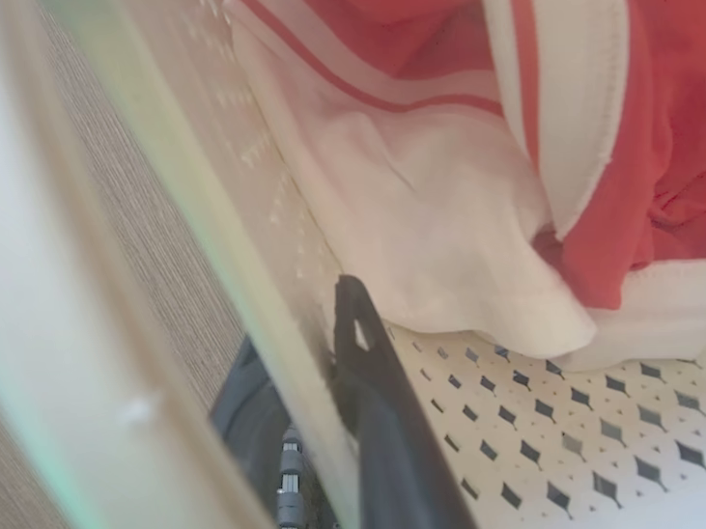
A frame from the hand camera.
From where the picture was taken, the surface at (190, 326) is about 16.1 in away.
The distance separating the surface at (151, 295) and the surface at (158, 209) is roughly 2.9 in.
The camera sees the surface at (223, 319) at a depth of 15.8 in.
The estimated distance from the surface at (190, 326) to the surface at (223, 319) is 1.3 in.
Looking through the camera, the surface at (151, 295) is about 15.6 in away.
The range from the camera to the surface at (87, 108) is 13.7 in.
